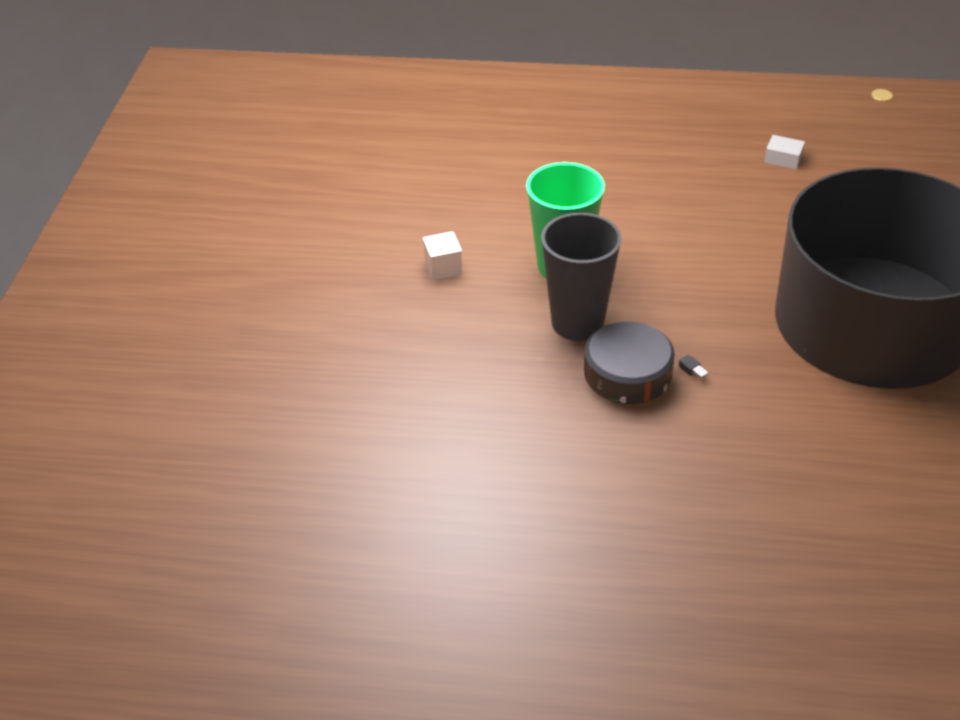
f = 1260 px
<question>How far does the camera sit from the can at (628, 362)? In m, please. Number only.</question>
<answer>1.18</answer>
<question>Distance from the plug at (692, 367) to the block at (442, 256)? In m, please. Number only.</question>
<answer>0.29</answer>
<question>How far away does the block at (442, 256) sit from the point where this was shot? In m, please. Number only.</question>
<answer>1.31</answer>
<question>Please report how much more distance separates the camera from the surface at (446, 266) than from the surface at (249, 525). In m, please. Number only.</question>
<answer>0.22</answer>
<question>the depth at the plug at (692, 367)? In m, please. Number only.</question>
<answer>1.21</answer>
